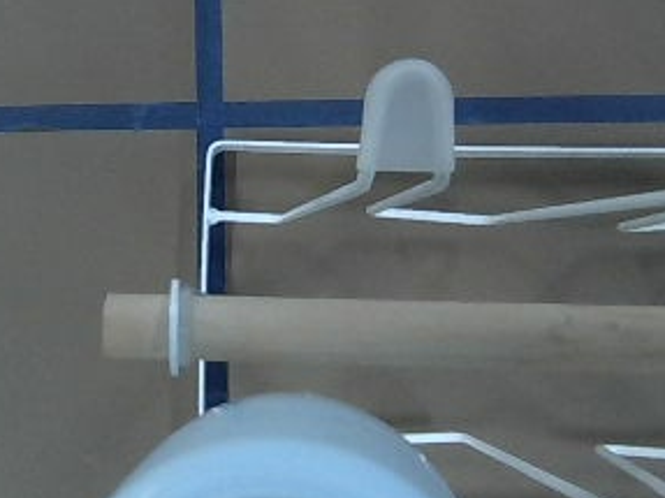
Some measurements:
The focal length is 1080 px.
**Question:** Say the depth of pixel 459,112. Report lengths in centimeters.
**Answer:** About 40.2 centimeters.

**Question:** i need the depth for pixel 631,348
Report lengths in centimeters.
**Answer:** About 22.0 centimeters.

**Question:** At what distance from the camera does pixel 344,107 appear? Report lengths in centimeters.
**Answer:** About 40.0 centimeters.

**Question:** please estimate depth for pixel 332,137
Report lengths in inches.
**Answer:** About 15.7 inches.

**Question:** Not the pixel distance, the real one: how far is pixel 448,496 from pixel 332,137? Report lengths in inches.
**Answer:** About 10.2 inches.

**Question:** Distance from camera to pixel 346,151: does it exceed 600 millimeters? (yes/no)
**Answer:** No.

